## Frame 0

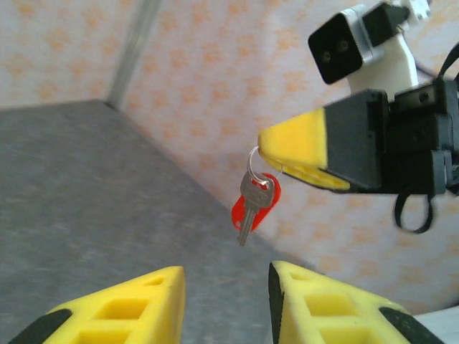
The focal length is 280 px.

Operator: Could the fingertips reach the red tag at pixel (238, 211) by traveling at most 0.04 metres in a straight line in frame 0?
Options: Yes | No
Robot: No
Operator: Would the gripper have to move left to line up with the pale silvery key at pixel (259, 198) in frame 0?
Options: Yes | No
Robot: No
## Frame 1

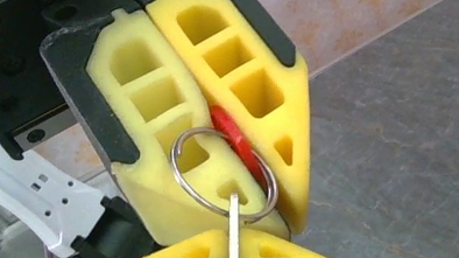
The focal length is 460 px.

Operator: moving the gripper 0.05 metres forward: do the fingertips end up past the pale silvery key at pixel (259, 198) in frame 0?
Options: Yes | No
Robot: No
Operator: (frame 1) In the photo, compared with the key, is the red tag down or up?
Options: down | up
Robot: up
